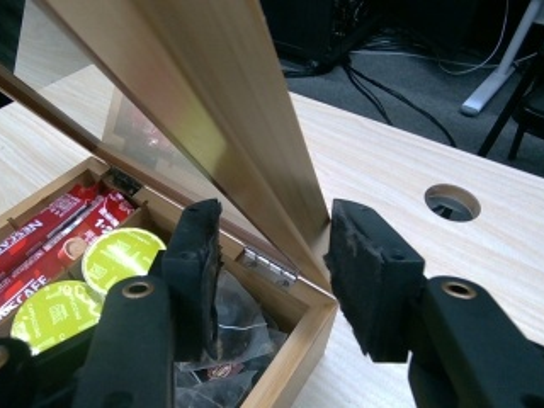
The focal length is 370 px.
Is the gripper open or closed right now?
The gripper is open, with a clear gap between its two fingers.

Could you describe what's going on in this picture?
A box with its lid raised sits on a pale wood-grain table, holding red sachets, round pods with lime-green lids and some clear plastic packaging. Two dark gripper fingers reach in from the bottom of the view, on either side of the box's edge. Behind the table there are cables on a dark carpeted floor.

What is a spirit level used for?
A spirit level is used to check whether a surface is perfectly horizontal or vertical.

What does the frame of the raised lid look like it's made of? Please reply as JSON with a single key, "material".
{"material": "wood"}

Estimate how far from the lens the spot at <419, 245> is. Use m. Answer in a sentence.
From the lens, the spot at <419, 245> is about 0.332 metres away.

